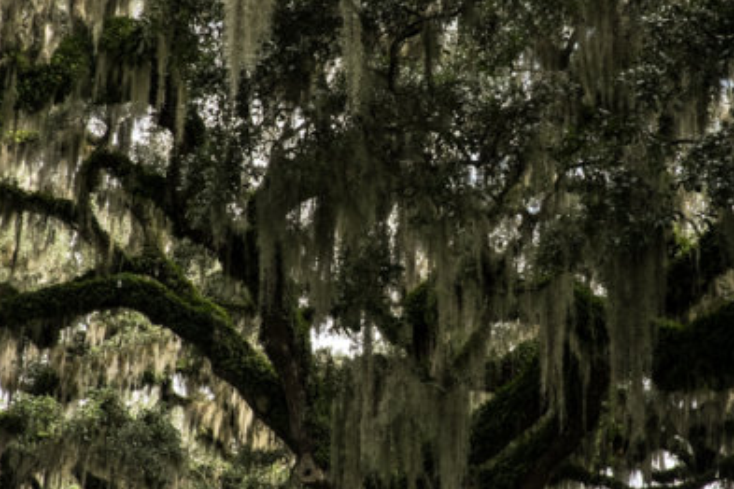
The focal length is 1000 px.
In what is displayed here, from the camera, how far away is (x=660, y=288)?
22.4ft

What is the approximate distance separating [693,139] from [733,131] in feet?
2.74

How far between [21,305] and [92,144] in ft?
5.71

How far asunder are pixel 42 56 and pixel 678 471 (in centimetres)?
799

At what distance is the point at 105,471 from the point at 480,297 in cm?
665

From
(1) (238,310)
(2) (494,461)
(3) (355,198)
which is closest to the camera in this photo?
(3) (355,198)

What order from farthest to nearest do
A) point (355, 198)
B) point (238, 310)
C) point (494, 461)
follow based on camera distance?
point (238, 310) > point (494, 461) > point (355, 198)

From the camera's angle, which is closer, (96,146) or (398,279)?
(398,279)

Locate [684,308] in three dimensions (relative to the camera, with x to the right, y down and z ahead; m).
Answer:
(2.57, 0.52, 7.97)

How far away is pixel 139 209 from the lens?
9.79m

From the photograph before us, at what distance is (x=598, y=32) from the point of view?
7336mm

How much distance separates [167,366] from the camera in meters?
14.1

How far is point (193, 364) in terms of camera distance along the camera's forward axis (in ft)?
47.3

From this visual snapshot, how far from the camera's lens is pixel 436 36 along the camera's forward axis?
315 inches

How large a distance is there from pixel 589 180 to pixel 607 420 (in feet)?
11.5

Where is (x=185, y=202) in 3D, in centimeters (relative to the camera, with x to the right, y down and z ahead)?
(-161, -38, 899)

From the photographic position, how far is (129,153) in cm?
1009

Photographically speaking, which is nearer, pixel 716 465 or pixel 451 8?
pixel 451 8

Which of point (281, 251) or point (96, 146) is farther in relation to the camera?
point (96, 146)

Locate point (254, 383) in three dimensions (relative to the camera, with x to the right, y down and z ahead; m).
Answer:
(-1.05, 1.31, 9.57)

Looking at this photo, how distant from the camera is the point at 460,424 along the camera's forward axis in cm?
815

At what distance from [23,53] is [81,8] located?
76cm

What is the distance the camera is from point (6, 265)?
46.1 ft
